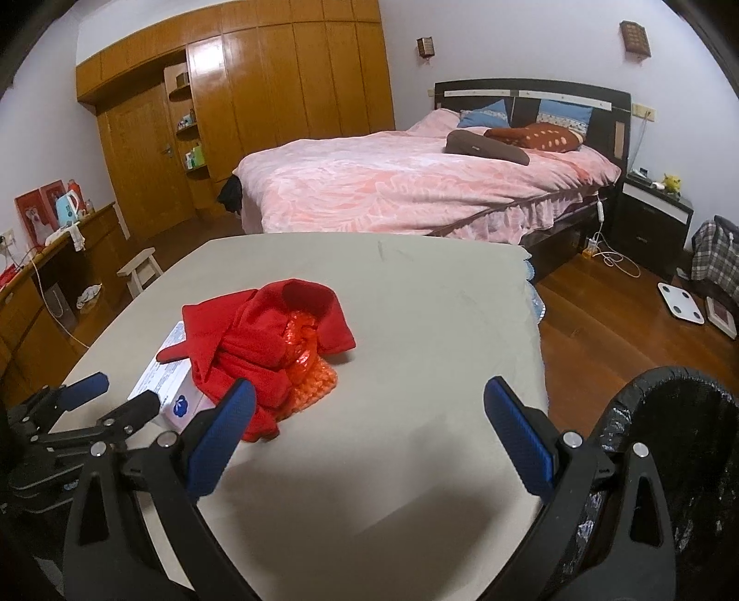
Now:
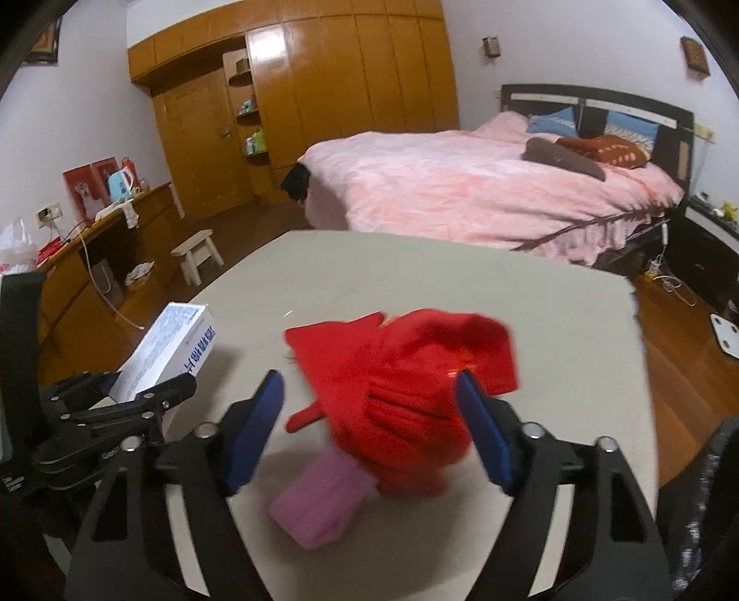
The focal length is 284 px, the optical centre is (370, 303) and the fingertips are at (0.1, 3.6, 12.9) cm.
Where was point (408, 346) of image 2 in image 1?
[252, 311]
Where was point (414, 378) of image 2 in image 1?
[251, 335]
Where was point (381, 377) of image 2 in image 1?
[232, 336]
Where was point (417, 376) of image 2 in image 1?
[254, 334]
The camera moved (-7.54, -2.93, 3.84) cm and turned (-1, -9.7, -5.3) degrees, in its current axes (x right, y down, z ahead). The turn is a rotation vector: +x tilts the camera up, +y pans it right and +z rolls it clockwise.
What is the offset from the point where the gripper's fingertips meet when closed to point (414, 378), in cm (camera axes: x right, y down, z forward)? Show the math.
In image 1: (251, 335)
Lens distortion: too large to triangulate
Depth by eye ≈ 15.3 cm
Right of the camera ≈ 2.4 cm
Down from the camera ≈ 4.2 cm
Offset = (right, down, depth) − fingertips = (2.4, 4.2, 15.3) − (0.1, 3.6, 12.9) = (2.3, 0.6, 2.4) cm
Would closing now pinch that exact spot? no
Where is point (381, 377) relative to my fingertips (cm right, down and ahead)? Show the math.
In image 1: (232, 336)
Lens distortion: too large to triangulate
Depth by eye ≈ 16.0 cm
Right of the camera = (x − centre x) × depth / focal length = (381 − 370) × 16.0 / 284 = 0.6 cm
Down from the camera = (y − centre y) × depth / focal length = (377 − 303) × 16.0 / 284 = 4.2 cm
Offset = (right, down, depth) − fingertips = (0.6, 4.2, 16.0) − (0.1, 3.6, 12.9) = (0.5, 0.6, 3.1) cm
Would closing now pinch that exact spot? no
